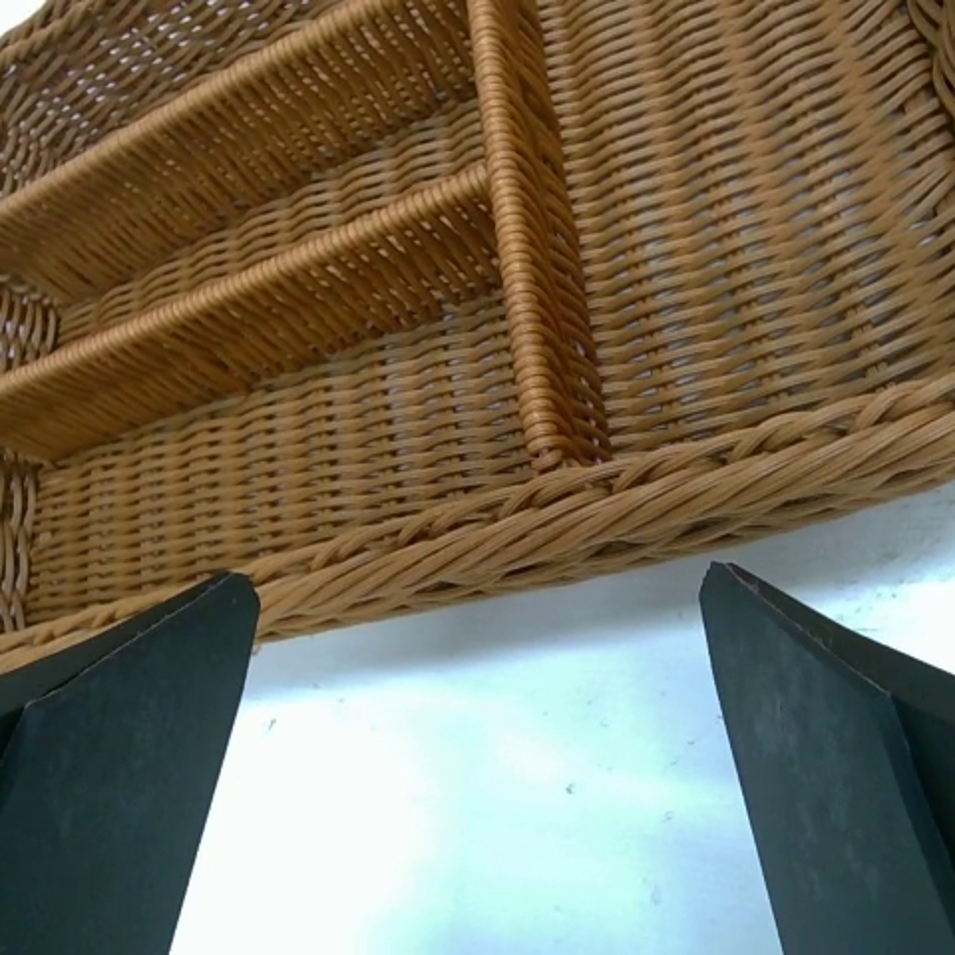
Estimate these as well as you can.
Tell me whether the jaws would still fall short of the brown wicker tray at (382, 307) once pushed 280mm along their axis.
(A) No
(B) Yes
A
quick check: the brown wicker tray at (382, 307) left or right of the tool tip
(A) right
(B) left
B
